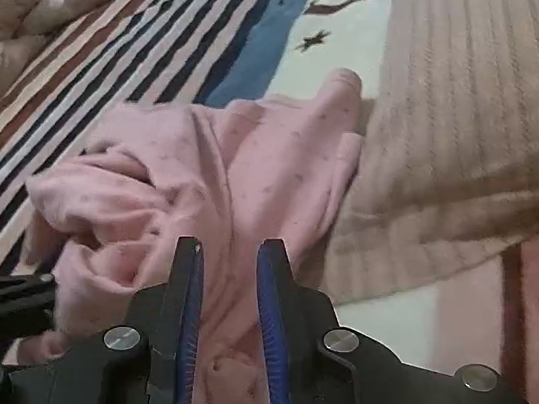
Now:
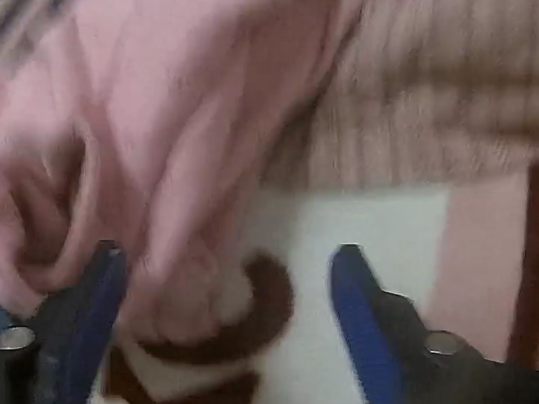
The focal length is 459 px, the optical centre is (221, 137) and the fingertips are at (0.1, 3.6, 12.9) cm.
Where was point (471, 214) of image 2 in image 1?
[456, 300]
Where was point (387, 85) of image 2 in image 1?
[380, 214]
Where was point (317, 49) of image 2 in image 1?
[328, 195]
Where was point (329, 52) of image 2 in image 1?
[336, 197]
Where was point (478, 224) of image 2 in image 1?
[463, 306]
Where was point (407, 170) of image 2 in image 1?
[403, 277]
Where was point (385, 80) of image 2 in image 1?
[378, 210]
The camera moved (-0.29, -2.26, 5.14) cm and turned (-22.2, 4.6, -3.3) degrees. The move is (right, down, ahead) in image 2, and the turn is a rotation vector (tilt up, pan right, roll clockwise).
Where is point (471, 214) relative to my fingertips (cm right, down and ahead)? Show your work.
Match in image 1: (456, 300)
Lens distortion: too large to triangulate
Depth ~ 14.3 cm
Right of the camera ~ 8.8 cm
Down from the camera ~ 2.7 cm
From the fingertips = (right, down, depth) - fingertips = (8.8, 2.7, 14.3) - (0.1, 3.6, 12.9) = (8.7, -0.9, 1.4) cm
Between the fingers? no
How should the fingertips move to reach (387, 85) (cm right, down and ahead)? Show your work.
Match in image 1: (380, 214)
Lens distortion: small
With the camera's turn undone = (380, 214) rotated by (22.2, -4.6, 3.3) degrees = (341, 42)
Parallax in x = 341 - 387 = -46 px
Pixels from centre = 341 - 221 = 120 px
Depth = (focal length * move right - pixels from centre * move ahead) / parallax = (459 * (-0.29) - 120 * 5.14) / (-46) = (-133.11 - 616.8) / (-46) = -749.91 / (-46) = 16.3 cm
Right of the camera ~ 6.2 cm
Down from the camera ~ -1.9 cm
From the fingertips = (right, down, depth) - fingertips = (6.2, -1.9, 16.3) - (0.1, 3.6, 12.9) = (6.1, -5.5, 3.4) cm
Between the fingers? no
